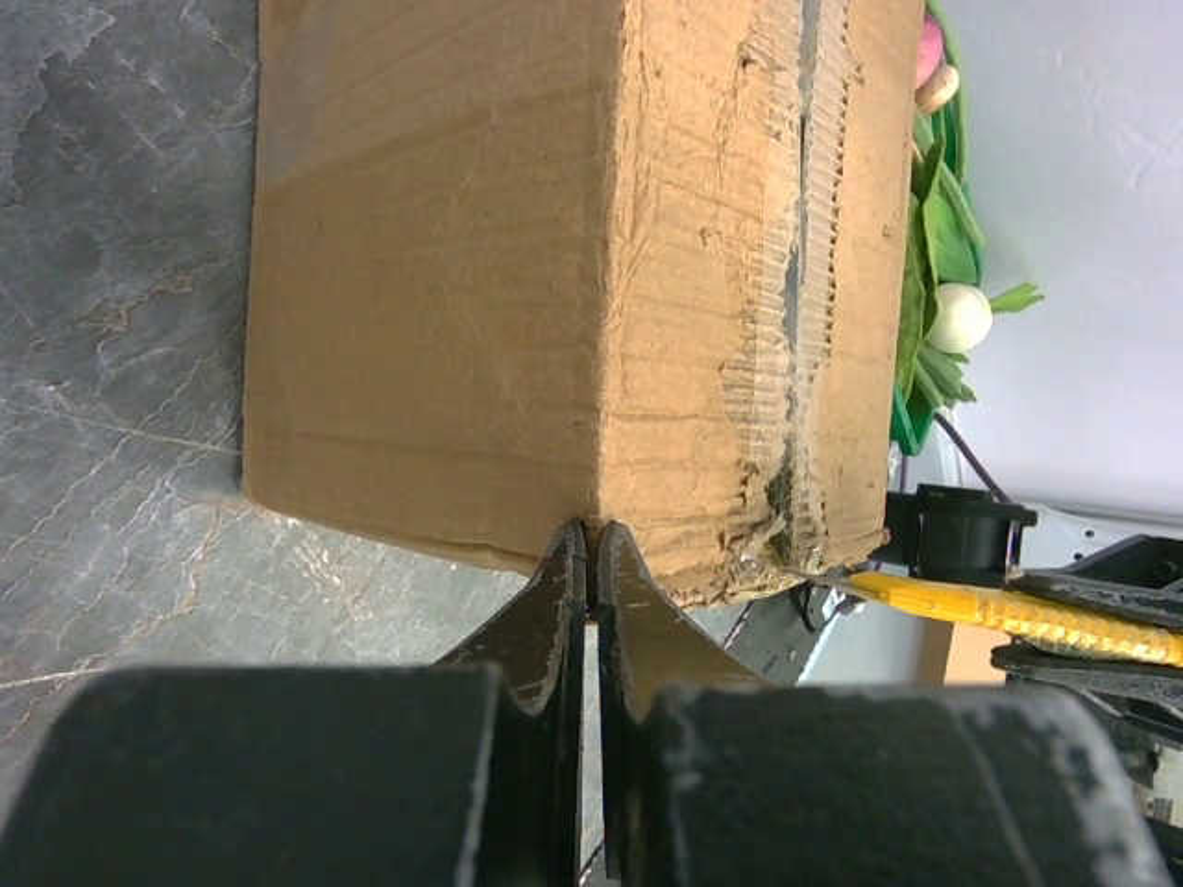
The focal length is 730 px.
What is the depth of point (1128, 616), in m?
0.182
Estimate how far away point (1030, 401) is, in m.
0.788
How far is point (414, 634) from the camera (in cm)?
32.3
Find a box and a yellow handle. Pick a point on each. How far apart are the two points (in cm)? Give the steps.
Box: at (561, 285), depth: about 14.4 cm
Yellow handle: at (1082, 629), depth: about 17.9 cm
Difference in the image plane: about 14.9 cm
Depth difference = 17.9 - 14.4 = 3.5 cm
Distance = sqrt(difference in the image plane^2 + depth difference^2) = sqrt(14.9^2 + 3.5^2) = 15.3 cm
